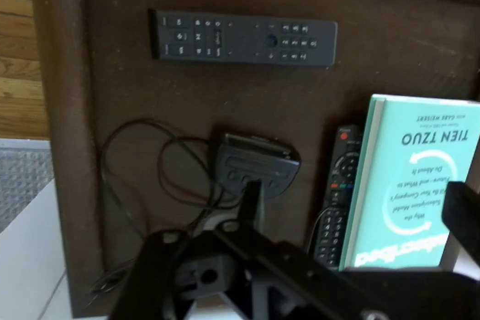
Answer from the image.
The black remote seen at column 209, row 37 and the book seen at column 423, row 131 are 251 millimeters apart.
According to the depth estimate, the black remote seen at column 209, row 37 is 315 millimeters from the camera.
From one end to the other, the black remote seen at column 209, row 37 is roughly 175 millimeters.
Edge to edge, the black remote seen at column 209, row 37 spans 43 millimeters.
